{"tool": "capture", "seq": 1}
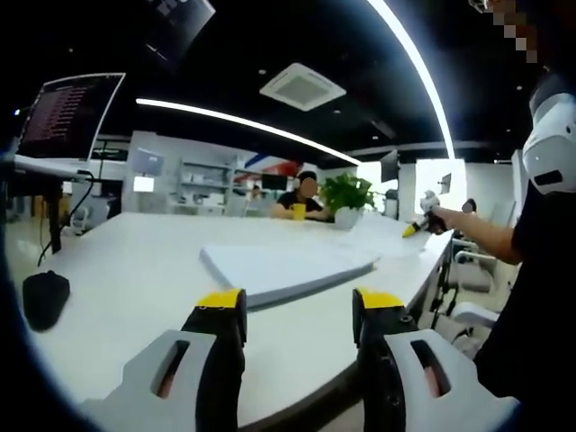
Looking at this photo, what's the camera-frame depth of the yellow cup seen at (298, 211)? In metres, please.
Roughly 1.41 meters
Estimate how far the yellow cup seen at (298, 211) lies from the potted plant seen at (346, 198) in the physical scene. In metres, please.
Roughly 0.51 meters
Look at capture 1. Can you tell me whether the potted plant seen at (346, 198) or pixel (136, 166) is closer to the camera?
The potted plant seen at (346, 198)
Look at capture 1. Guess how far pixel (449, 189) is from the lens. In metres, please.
Roughly 2.35 meters
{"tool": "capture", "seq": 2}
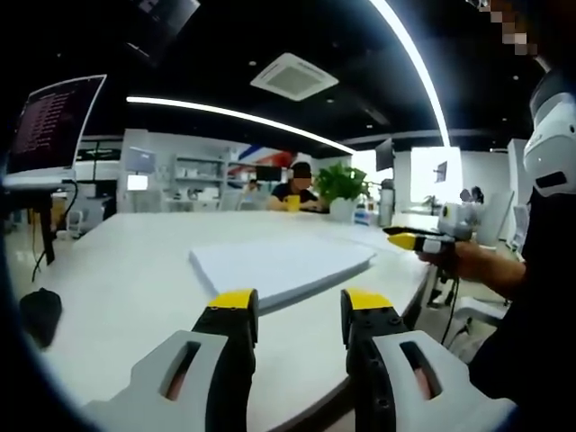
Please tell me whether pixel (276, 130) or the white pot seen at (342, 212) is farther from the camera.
Pixel (276, 130)
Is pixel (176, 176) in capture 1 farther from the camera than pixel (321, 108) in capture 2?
Yep
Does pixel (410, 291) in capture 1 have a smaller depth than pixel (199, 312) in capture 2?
Nope
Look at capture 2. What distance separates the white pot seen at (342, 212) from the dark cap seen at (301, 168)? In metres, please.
Roughly 0.67 meters
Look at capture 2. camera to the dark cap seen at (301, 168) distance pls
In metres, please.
Roughly 1.53 meters
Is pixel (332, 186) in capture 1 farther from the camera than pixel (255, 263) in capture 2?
Yep
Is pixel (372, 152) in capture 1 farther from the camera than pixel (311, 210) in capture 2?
Yep
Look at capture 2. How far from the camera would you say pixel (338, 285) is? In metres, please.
Roughly 0.26 meters
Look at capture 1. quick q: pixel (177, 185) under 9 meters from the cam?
Yep
